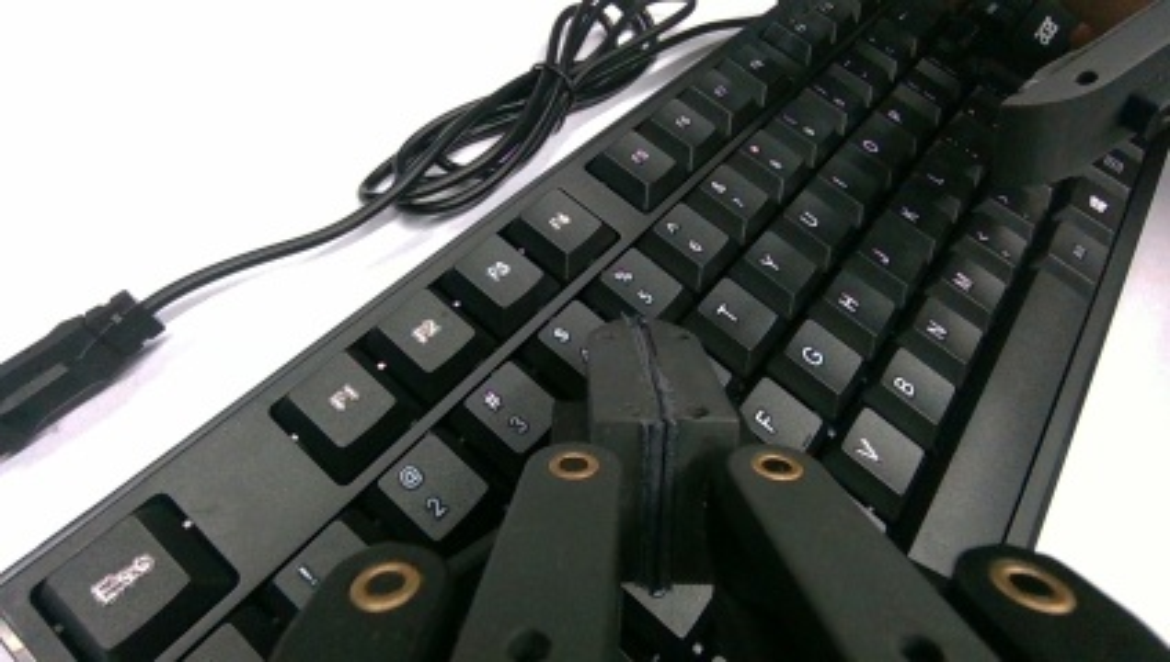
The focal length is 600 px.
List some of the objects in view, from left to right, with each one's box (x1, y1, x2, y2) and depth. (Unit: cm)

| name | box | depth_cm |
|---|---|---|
| black keyboard | [0, 0, 1164, 659] | 14.7 |
| black USB connector | [0, 292, 163, 458] | 11.0 |
| black coiled cable | [141, 0, 748, 314] | 18.8 |

